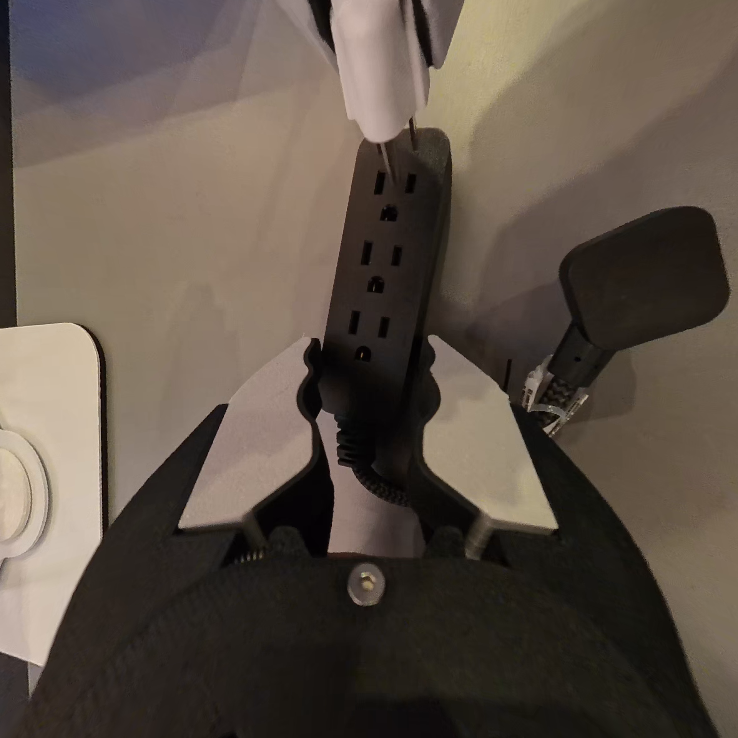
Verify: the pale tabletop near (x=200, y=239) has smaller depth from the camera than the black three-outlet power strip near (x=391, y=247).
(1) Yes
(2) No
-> (2) No
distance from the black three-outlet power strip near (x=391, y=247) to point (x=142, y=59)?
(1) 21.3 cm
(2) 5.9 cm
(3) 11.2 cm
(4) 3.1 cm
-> (1) 21.3 cm
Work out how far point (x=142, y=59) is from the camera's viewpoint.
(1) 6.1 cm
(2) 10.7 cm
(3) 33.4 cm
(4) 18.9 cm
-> (4) 18.9 cm
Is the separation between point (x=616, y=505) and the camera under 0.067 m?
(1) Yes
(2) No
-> (2) No
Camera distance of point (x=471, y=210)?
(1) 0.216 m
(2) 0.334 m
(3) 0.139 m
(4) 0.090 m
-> (3) 0.139 m
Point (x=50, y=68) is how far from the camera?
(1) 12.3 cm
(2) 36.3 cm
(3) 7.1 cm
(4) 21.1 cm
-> (4) 21.1 cm
